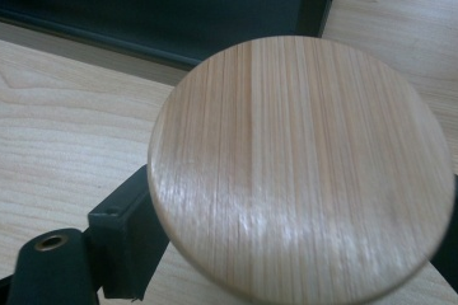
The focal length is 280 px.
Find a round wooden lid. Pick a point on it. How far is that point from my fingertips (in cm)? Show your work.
Where the fingertips would meet: at (284, 168), depth ≈ 11.2 cm
Round wooden lid: at (299, 172), depth ≈ 5.8 cm
Ahead = object depth − fingertip depth = 5.8 − 11.2 = -5.4 cm
Right of the fingertips ≈ -0.1 cm
Down from the fingertips ≈ -0.2 cm
Total distance = √(ahead² + right² + down²) = √((-5.4)² + (-0.1)² + (-0.2)²) = 5.4 cm
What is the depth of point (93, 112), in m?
0.166
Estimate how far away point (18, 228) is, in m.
0.133
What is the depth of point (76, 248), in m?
0.056
